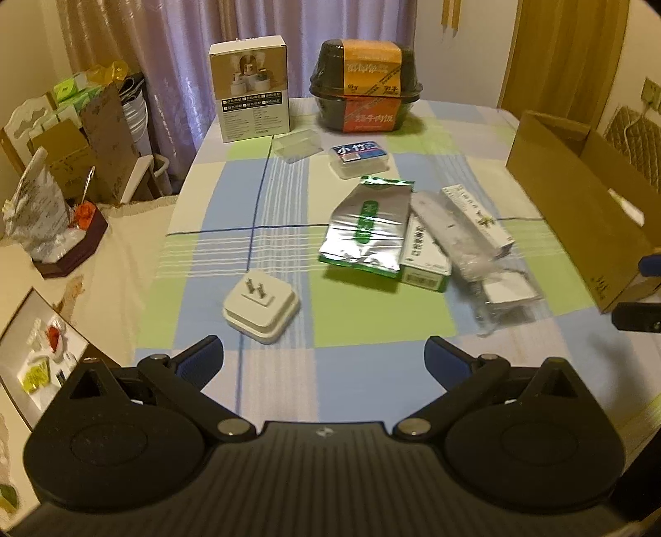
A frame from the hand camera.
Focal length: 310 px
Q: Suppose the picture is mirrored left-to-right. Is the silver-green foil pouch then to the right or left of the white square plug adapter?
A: left
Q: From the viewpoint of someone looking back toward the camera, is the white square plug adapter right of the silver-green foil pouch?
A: yes
